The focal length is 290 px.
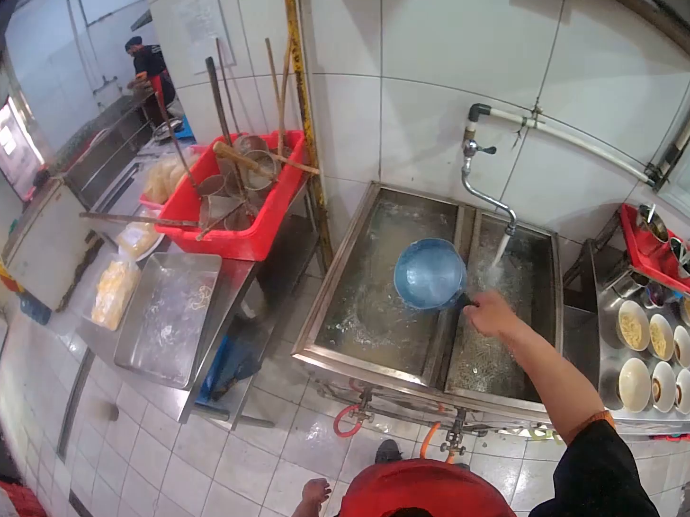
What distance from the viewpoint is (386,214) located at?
922 millimetres

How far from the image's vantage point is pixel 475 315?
0.45 meters

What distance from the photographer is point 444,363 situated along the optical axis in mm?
594

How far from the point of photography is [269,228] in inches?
28.73

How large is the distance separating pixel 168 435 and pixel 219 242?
1.34 meters

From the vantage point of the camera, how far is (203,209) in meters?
0.76

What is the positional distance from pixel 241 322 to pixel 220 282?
296mm

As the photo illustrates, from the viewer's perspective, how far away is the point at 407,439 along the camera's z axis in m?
1.14

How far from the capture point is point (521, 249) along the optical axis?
820mm

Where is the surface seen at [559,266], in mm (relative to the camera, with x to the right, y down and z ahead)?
(634, 15, 697)

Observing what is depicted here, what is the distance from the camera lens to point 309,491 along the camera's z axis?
1.807 ft

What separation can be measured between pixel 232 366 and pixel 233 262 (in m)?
0.39

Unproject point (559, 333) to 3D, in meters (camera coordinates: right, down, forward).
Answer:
(0.560, 0.189, 0.591)

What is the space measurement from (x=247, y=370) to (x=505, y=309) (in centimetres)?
81.4

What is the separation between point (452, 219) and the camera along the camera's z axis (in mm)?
881

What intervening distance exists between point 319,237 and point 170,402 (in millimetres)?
843

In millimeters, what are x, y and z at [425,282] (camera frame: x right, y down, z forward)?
(193, 56, 681)

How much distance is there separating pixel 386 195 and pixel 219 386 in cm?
84.7
